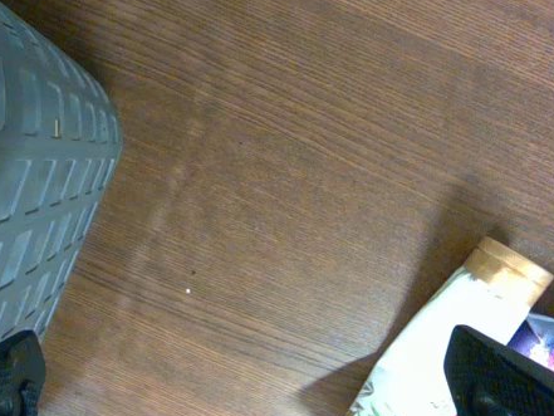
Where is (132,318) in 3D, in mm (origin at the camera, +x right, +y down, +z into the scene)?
(-116, 89, 320)

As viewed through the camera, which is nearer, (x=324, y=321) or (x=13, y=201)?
(x=13, y=201)

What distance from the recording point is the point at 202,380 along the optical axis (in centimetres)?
32.6

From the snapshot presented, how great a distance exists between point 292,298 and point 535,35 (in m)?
0.259

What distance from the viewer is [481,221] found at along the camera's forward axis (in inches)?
12.39

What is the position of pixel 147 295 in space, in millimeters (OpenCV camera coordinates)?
(-103, 70, 318)

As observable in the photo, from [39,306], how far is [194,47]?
20.5 cm

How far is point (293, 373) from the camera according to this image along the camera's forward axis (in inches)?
12.85

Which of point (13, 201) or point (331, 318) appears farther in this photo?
point (331, 318)

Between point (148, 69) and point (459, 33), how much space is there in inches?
8.94

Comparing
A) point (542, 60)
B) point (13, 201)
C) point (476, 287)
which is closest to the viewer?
point (13, 201)

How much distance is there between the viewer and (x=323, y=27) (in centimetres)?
29.8

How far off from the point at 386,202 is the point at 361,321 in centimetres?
9.4

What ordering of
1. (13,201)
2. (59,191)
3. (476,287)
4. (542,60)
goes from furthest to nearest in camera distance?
1. (542,60)
2. (476,287)
3. (59,191)
4. (13,201)

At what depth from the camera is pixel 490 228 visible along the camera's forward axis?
315 millimetres

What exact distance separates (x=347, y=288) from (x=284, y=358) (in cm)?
7.5

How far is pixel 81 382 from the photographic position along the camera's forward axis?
326mm

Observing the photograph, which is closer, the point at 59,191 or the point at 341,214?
the point at 59,191

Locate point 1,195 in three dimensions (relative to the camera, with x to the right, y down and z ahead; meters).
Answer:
(-0.098, -0.004, 0.138)

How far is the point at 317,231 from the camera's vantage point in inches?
12.36

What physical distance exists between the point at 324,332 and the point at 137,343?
150 millimetres

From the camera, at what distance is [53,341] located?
0.321m

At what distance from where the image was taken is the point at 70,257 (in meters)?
0.264
